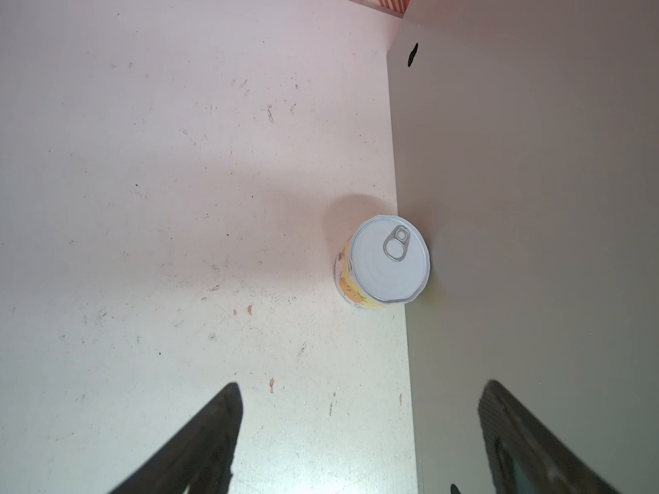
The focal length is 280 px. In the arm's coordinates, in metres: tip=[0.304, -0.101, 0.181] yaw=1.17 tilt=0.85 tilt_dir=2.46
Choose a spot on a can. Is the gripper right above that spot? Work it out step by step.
Can: at (380, 268)
Going straight down, the gripper lands at: (298, 369)
Error right in the picture ≈ 0.056 m
Error up in the picture ≈ 0.076 m
Picture right, in the arm's axes = (cos(yaw), sin(yaw)) = (cos(1.17), sin(1.17)) = (0.390, 0.921)
Picture up, in the arm's axes = (-sin(yaw), cos(yaw)) = (-0.921, 0.390)
Move = error right × picture right + error up × picture up = 0.056 × (0.390, 0.921) + 0.076 × (-0.921, 0.390) = (-0.048, 0.081) m
Goal = tip + move = (0.304, -0.101) + (-0.048, 0.081) = (0.256, -0.020) m
Distance to move = √((-0.048)² + 0.081²) = 0.094 m
Lined up (within 0.02 m)? 0.094 ≥ 0.02, so no
